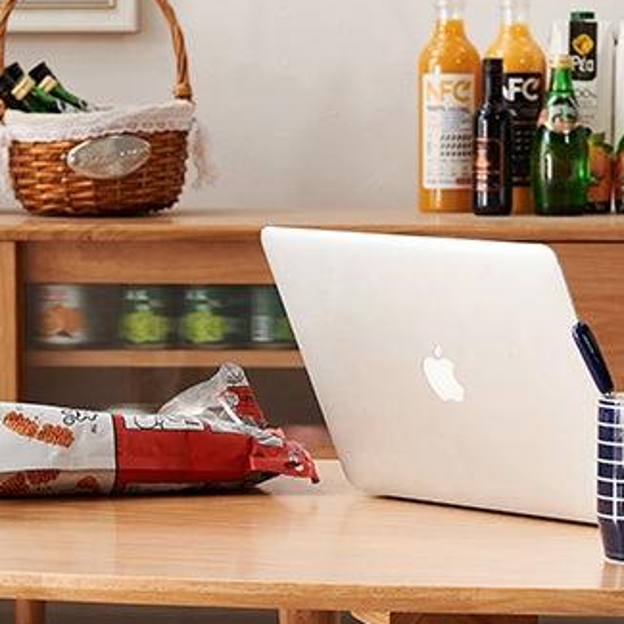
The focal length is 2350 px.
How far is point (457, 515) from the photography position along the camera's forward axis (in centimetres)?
164

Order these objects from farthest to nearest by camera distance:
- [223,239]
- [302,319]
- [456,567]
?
[223,239] > [302,319] > [456,567]

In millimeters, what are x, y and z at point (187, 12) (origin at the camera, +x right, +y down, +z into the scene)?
(-190, -454, 3610)

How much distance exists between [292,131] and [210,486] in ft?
6.24

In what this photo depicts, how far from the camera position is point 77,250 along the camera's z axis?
3230 mm

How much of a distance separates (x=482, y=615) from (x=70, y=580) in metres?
0.26

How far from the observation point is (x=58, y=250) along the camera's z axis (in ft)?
10.6

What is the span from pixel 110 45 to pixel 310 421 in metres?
0.72

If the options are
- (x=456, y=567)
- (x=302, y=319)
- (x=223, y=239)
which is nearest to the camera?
(x=456, y=567)

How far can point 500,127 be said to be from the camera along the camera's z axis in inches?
130

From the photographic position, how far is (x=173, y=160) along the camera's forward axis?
332cm

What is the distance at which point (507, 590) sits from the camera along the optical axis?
1363 millimetres

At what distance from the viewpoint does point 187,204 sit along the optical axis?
360 centimetres

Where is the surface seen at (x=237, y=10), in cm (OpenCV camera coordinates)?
(-11, -46, 360)

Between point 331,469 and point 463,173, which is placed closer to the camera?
point 331,469

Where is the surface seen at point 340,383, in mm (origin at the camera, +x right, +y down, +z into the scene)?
(21, 51, 1693)

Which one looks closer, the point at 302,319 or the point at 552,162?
the point at 302,319

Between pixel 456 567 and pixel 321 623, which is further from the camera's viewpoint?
pixel 321 623

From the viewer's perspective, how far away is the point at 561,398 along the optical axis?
151 cm

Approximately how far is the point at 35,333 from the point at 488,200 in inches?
25.8

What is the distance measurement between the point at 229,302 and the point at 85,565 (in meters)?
1.80

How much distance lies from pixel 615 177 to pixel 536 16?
0.35 meters

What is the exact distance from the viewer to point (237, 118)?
11.9ft
